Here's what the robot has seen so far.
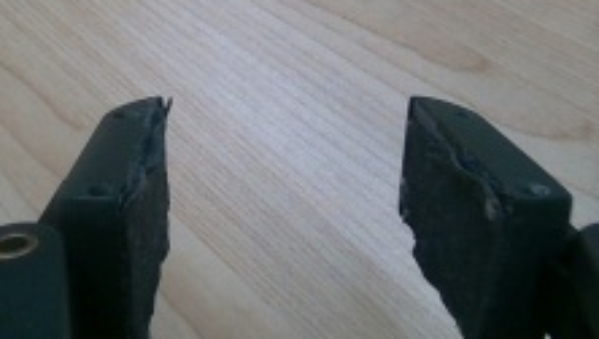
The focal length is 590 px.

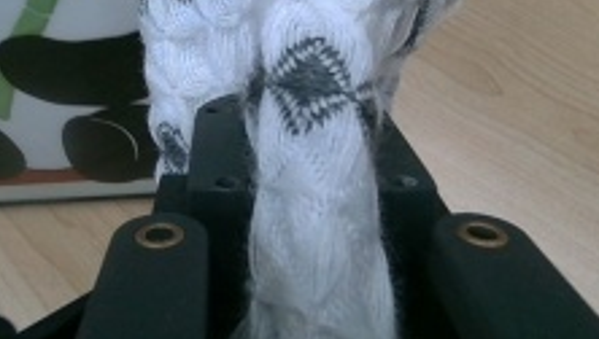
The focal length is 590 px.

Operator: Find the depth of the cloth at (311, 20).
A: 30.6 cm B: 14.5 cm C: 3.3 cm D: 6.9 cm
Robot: D
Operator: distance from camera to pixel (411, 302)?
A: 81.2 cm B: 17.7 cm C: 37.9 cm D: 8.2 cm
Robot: D
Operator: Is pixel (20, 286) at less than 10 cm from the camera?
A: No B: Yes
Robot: A
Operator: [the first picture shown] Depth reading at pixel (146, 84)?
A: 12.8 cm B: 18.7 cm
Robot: B
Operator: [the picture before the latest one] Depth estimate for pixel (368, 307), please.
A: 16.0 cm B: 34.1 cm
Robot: A
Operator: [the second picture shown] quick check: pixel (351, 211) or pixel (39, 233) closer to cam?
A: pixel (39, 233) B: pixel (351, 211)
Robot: B
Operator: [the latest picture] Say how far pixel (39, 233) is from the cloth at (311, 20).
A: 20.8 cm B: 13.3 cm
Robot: A
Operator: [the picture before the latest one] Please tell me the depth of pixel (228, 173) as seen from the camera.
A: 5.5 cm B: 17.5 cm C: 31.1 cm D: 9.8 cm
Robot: B
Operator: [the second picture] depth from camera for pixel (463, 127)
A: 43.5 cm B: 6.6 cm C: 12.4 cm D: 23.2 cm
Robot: D
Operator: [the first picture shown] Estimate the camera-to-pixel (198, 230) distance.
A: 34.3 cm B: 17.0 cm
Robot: B
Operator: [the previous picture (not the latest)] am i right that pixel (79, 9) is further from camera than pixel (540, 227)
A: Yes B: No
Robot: A
